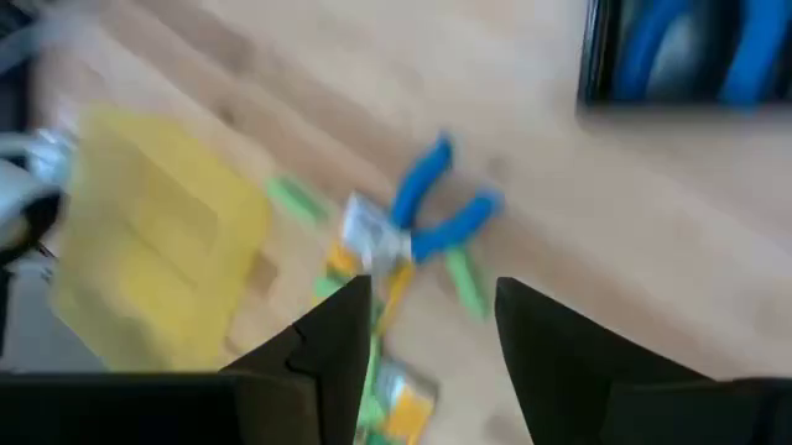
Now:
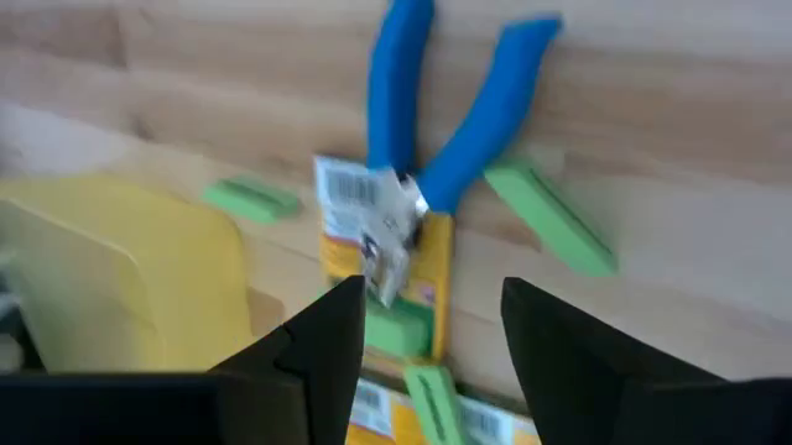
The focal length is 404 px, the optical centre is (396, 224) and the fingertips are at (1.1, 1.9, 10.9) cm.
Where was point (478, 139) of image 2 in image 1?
[452, 234]
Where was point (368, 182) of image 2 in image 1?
[380, 226]
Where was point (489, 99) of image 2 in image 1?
[465, 220]
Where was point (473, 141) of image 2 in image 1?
[449, 234]
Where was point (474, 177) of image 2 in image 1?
[442, 249]
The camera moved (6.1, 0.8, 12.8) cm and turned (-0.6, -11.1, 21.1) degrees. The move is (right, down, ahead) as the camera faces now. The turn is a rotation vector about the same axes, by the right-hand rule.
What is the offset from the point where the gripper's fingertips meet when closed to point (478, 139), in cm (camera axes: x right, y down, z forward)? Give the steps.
Same point in image 1: (452, 234)
Lens distortion: small
Corrected for the turn = (452, 234) rotated by (0.6, 11.1, -21.1) degrees = (532, 194)
Parallax in y = 194 - 139 = 55 px
Pixels from centre = 194 - 224 = -30 px
Depth = (focal length · move down - pixels from centre · move ahead) / parallax = (404 · 0.8 - (-30) · 12.8) / 55 = (323.2 - (-384)) / 55 = 707.2 / 55 = 12.9 cm
Right of the camera = (x - centre x) · depth / focal length = (478 - 396) · 12.9 / 404 = 2.6 cm
Down from the camera = (y - centre y) · depth / focal length = (139 - 224) · 12.9 / 404 = -2.7 cm
Offset = (right, down, depth) - fingertips = (2.6, -2.7, 12.9) - (1.1, 1.9, 10.9) = (1.5, -4.6, 2.0) cm
Between the fingers? no
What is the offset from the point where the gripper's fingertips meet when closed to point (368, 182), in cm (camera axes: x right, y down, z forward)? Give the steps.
Same point in image 1: (380, 226)
Lens distortion: small
Corrected for the turn = (380, 226) rotated by (0.6, 11.1, -21.1) degrees = (458, 213)
Parallax in x = 458 - 368 = 90 px
Pixels from centre = 458 - 396 = 62 px
Depth = (focal length · move right - pixels from centre · move ahead) / parallax = (404 · 6.1 - 62 · 12.8) / 90 = (2464.4 - 793.6) / 90 = 1670.8 / 90 = 18.6 cm
Right of the camera = (x - centre x) · depth / focal length = (368 - 396) · 18.6 / 404 = -1.3 cm
Down from the camera = (y - centre y) · depth / focal length = (182 - 224) · 18.6 / 404 = -1.9 cm
Offset = (right, down, depth) - fingertips = (-1.3, -1.9, 18.6) - (1.1, 1.9, 10.9) = (-2.4, -3.8, 7.7) cm
Between the fingers? no
